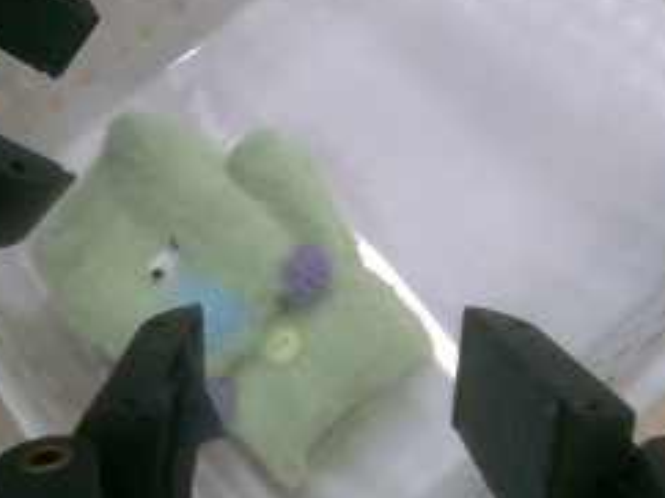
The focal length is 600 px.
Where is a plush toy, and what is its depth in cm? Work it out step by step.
Position in the image: (185, 224)
Edge pixels: (94, 163), (374, 397)
Size in the image = √((374 - 94)² + (397 - 163)²) = 365 px
True size ≈ 10.9 cm
Depth = focal length × true size / size in the image = 600 × 10.9 / 365 = 17.9 cm
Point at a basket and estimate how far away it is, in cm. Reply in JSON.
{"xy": [578, 138], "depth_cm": 21.5}
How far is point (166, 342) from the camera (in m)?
0.090
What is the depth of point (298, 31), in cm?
24.8
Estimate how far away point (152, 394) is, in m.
0.074
